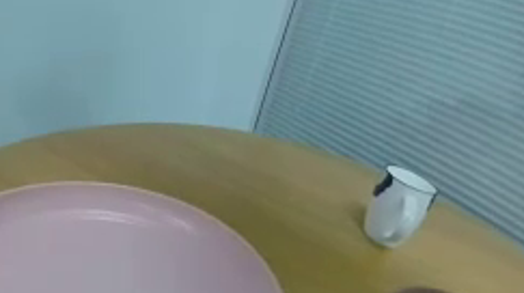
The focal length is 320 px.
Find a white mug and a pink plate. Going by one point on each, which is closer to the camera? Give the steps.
White mug: at (402, 199), depth ~ 38.1 cm
Pink plate: at (61, 287), depth ~ 19.6 cm
Depths: 19.6 < 38.1
Answer: pink plate
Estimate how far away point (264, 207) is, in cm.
40.8
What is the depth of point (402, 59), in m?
0.840
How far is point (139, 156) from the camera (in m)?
0.418
